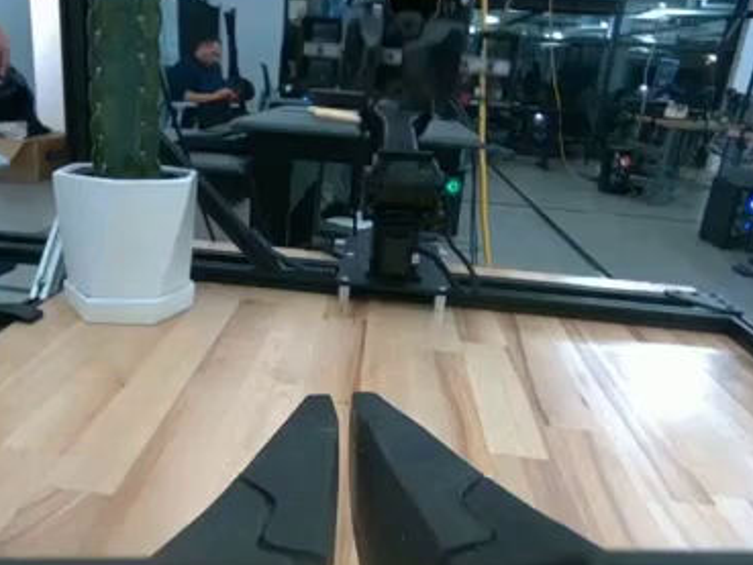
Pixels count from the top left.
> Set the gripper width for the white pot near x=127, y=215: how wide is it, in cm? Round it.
Looks like 12cm.
